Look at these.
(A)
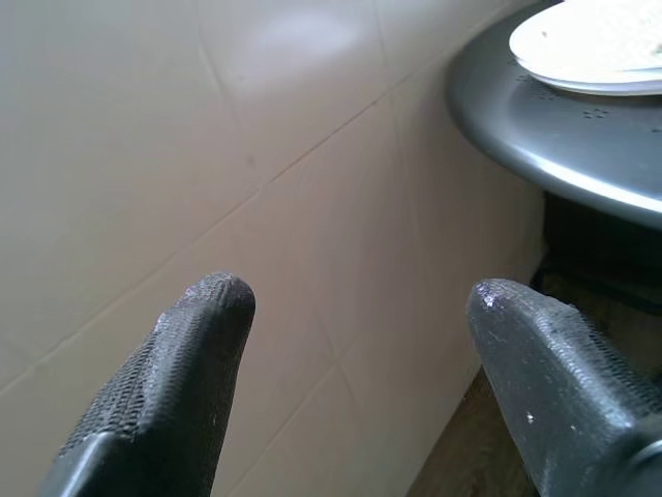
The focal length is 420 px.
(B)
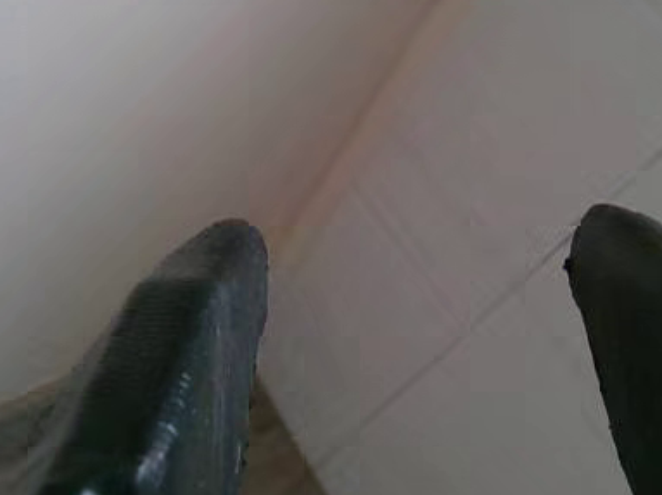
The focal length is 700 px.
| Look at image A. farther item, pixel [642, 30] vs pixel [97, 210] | Pixel [642, 30] |
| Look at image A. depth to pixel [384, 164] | 18.8in |
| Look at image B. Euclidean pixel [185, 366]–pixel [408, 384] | 29.5in |
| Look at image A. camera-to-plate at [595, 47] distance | 15.0in |
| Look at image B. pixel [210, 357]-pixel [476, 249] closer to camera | Pixel [210, 357] |
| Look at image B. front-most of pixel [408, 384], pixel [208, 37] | Pixel [208, 37] |
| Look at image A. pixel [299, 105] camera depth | 14.3in |
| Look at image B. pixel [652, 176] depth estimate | 20.0in |
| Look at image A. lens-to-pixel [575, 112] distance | 13.1in |
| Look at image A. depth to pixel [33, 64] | 8.6in |
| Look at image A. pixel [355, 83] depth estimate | 16.2in |
